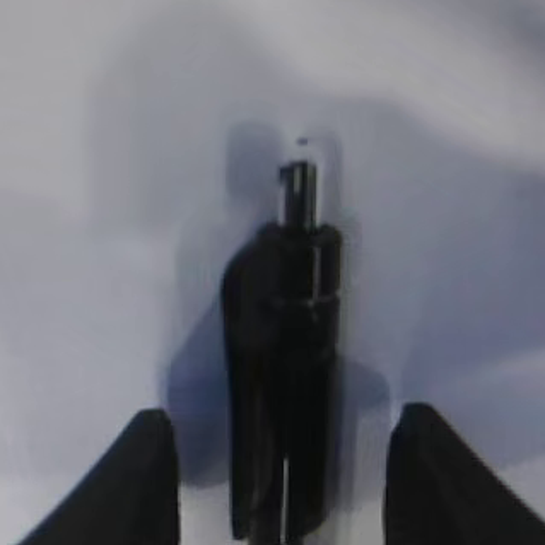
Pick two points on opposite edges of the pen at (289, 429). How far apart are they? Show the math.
Actual span ≈ 1.5 cm
Opposite edges: (230, 428), (336, 431)
Span in pixels = √((336 - 230)² + (431 - 428)²) = 106 px
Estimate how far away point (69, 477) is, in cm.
12.7
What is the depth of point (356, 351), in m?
0.12
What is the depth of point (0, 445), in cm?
12.6
